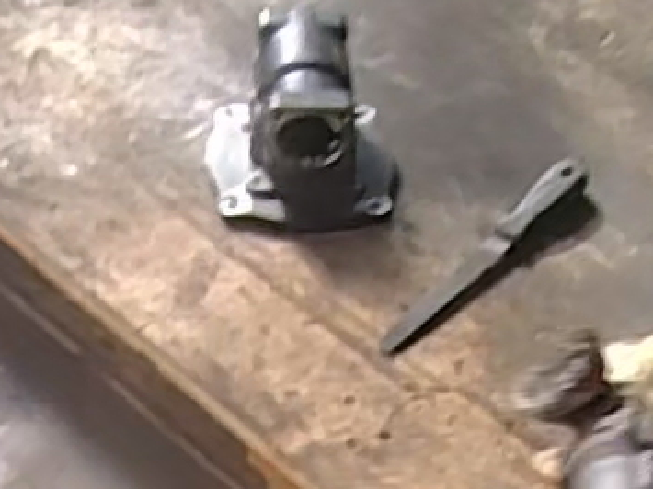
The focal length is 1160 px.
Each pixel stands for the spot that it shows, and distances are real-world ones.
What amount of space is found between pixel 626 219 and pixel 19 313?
516 millimetres

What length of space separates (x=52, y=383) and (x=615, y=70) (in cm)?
58.3

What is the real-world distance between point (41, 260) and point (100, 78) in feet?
0.730

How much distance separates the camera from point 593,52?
1102 mm

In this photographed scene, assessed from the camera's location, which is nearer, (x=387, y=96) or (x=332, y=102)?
(x=332, y=102)

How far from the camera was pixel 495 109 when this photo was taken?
40.56 inches

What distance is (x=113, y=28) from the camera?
108.0cm

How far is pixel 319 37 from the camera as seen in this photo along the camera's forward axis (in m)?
0.933

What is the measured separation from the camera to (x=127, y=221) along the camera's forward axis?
90.7 centimetres

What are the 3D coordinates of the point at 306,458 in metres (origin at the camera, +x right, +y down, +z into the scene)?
(-0.014, 0.143, 0.769)

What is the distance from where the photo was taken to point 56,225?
0.894 m

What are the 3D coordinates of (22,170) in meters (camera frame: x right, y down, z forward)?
(-0.247, -0.061, 0.932)

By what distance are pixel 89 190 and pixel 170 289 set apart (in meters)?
0.128

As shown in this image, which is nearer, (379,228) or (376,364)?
(376,364)

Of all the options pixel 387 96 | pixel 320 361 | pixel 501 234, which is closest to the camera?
pixel 320 361

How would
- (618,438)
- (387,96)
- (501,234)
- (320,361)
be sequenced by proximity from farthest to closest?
(387,96) → (501,234) → (320,361) → (618,438)

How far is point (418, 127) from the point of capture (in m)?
1.006

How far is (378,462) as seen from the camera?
2.523 feet

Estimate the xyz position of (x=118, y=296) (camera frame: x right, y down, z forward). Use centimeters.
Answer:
(-15.4, 3.9, 84.8)

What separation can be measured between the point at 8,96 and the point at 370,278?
36.5 cm

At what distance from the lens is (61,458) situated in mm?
898

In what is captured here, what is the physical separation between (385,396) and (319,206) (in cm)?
17.3

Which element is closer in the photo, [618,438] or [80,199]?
[618,438]
